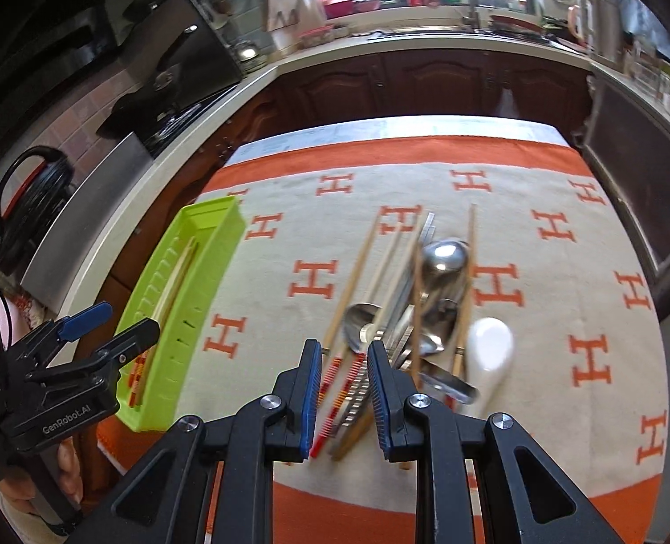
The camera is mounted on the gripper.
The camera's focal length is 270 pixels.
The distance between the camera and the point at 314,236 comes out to 30.5 centimetres.
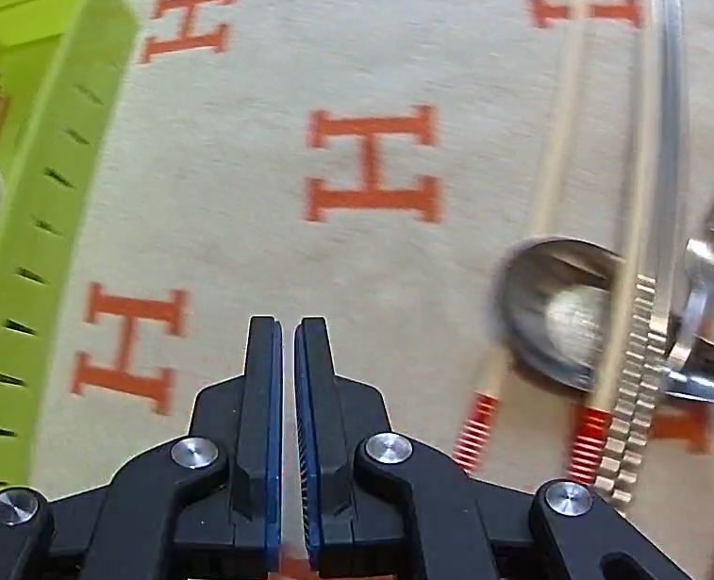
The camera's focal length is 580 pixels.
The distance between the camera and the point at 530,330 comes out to 16.1 centimetres.
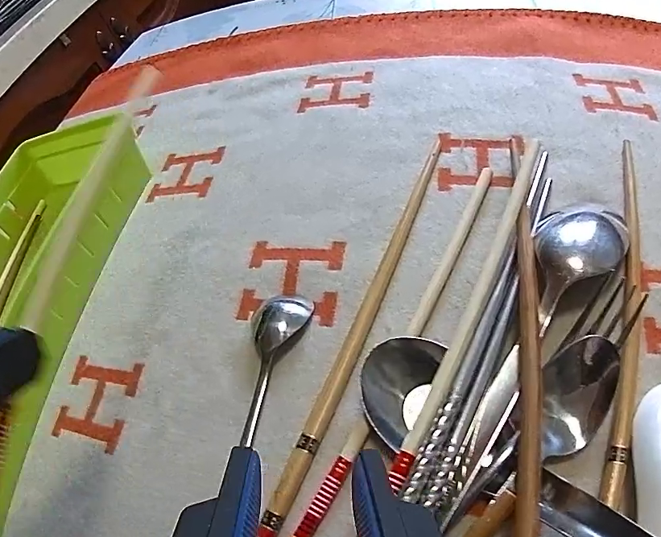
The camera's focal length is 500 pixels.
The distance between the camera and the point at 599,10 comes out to 31.9 centimetres.
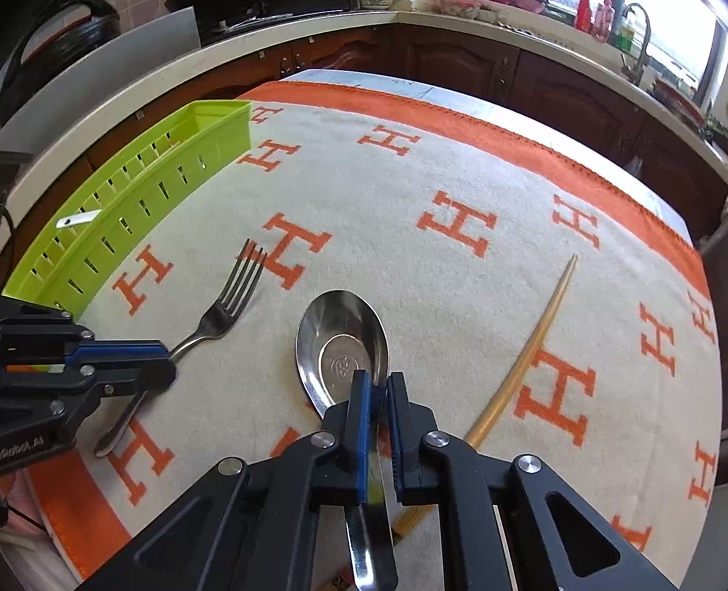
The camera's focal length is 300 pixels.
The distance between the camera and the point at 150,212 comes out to 18.2 centimetres.
